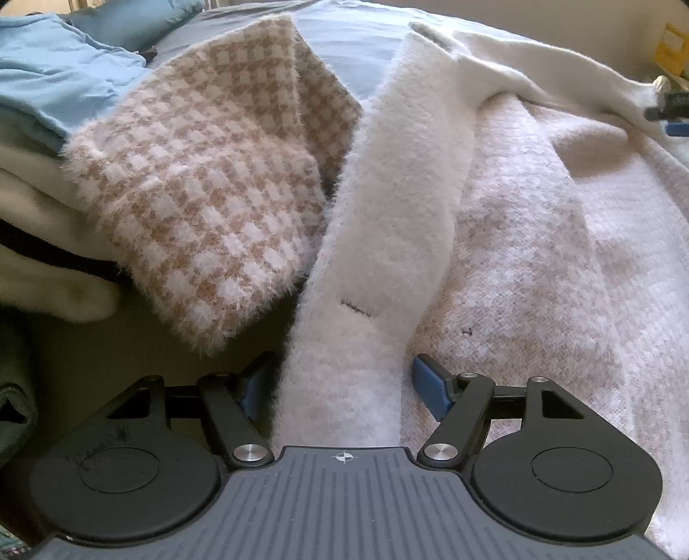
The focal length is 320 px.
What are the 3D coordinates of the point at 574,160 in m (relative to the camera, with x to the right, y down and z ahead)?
(0.224, -0.126, 0.234)

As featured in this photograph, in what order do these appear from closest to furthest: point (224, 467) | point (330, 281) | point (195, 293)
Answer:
point (224, 467)
point (195, 293)
point (330, 281)

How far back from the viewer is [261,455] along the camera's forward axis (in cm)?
6.4

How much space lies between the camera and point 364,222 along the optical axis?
0.147m

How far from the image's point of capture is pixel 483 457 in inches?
2.37

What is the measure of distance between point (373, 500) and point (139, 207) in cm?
12.1

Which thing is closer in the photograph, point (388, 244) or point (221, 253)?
point (221, 253)

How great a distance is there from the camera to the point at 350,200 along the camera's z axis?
144 millimetres

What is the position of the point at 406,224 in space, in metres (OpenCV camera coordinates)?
(0.031, -0.032, 0.154)

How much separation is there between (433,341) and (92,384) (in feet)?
0.713

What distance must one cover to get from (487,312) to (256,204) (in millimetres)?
126

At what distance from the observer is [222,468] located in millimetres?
61

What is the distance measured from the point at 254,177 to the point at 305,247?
44 mm

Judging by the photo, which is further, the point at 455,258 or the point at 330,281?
the point at 455,258

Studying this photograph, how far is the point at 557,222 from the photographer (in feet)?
0.540

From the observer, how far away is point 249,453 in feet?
0.210

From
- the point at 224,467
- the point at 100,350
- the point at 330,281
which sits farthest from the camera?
the point at 100,350

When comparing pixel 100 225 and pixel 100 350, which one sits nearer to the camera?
pixel 100 225

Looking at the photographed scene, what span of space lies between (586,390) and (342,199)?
0.560 feet

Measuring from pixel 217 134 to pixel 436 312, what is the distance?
14.6cm

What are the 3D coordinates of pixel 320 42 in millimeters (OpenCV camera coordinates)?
(-35, -370, 377)

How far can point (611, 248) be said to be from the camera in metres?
0.198

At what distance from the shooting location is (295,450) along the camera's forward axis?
0.219 ft
